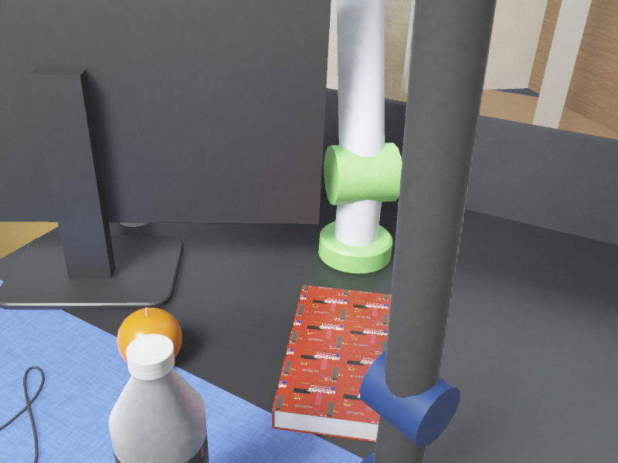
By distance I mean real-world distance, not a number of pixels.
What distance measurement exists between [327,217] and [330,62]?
11.187 feet

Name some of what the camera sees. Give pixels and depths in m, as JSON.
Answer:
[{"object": "book", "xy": [331, 363], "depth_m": 0.633}, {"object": "monitor", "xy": [152, 134], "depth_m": 0.711}]

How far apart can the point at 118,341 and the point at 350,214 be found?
0.35 metres

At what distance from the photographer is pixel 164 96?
27.11 inches

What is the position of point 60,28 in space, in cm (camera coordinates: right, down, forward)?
(-27.1, -22.2, 64.4)

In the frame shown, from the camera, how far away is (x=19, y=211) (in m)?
0.75

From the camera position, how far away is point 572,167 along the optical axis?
2.985ft

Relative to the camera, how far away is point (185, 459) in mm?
406

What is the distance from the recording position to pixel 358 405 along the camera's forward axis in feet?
1.91

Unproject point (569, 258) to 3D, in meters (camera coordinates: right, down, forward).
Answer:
(0.394, 0.040, 0.892)

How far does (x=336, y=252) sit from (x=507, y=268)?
25.5 cm

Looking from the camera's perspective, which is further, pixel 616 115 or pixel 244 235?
pixel 616 115

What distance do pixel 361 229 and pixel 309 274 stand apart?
0.10 meters

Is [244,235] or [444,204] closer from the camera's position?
[444,204]

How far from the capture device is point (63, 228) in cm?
73.8

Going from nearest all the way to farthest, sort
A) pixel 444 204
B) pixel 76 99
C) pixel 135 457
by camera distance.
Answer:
pixel 444 204, pixel 135 457, pixel 76 99

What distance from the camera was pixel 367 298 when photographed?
73.8cm

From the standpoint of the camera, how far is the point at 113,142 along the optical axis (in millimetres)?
713
